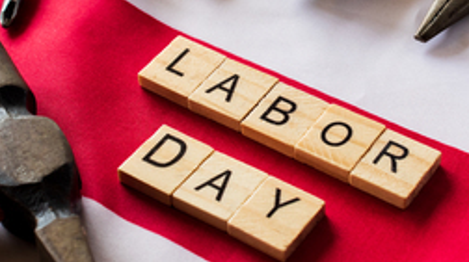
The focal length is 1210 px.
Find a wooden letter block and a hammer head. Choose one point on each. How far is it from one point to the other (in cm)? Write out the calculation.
Wooden letter block: at (276, 218), depth ≈ 33.7 cm
Hammer head: at (28, 170), depth ≈ 32.1 cm
Gap across the image ≈ 6.7 cm
Depth gap = 33.7 − 32.1 = 1.6 cm
Straight-line distance = √(gap across the image² + depth gap²) = √(6.7² + 1.6²) = 6.9 cm
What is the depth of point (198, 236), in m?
0.340
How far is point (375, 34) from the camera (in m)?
0.397
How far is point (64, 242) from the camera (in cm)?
31.1
